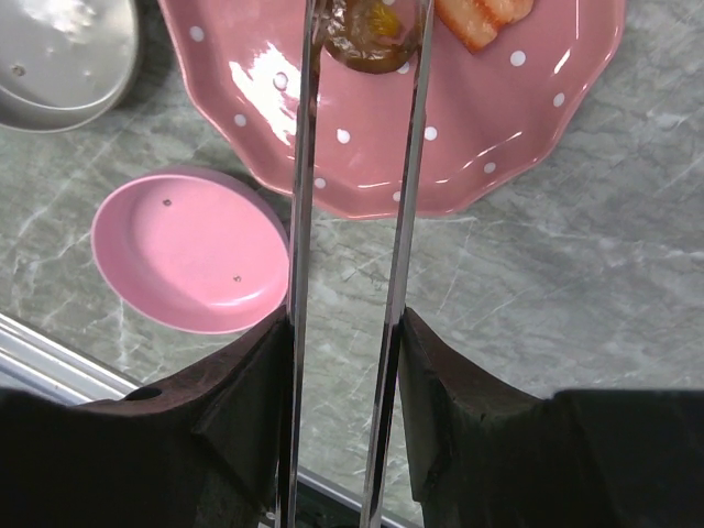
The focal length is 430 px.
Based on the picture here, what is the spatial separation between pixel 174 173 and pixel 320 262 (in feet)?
0.322

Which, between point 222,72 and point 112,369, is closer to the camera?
point 222,72

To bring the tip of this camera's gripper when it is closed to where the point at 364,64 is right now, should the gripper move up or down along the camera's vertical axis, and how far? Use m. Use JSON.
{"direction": "up", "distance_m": 0.107}

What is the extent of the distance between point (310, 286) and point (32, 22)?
0.206 meters

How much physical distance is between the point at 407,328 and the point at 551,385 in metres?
0.211

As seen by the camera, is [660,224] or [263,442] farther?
[660,224]

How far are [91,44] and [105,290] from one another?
0.551 ft

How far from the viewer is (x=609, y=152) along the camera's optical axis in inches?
8.37

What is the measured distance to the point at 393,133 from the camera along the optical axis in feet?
0.711

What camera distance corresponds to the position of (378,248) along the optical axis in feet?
0.851

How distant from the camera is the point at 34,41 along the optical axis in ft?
0.743

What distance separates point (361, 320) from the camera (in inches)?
11.32

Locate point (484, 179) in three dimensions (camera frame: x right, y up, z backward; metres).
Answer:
(0.060, 0.040, -0.209)

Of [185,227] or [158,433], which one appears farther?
[185,227]

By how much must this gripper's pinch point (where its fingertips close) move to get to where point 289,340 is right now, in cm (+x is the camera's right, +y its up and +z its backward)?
(-1.6, -0.5, 1.9)

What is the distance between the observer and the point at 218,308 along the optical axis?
29.1cm

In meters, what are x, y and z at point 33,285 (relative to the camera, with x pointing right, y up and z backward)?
(-0.248, -0.018, -0.325)

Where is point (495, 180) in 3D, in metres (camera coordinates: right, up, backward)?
(0.064, 0.038, -0.206)

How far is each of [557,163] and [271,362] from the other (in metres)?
0.182

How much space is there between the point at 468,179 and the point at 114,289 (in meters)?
0.212

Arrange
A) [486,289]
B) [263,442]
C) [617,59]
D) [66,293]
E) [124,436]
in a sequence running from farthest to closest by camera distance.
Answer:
1. [66,293]
2. [486,289]
3. [617,59]
4. [263,442]
5. [124,436]

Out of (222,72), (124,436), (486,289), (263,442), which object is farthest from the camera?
(486,289)

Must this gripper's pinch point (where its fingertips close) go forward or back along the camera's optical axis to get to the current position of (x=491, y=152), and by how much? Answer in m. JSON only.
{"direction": "forward", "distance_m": 0.060}

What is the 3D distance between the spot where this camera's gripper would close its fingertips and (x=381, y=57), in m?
0.117

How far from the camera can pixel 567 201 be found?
227 millimetres

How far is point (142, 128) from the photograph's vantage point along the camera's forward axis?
9.80 inches

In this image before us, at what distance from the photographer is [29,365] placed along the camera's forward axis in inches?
14.62
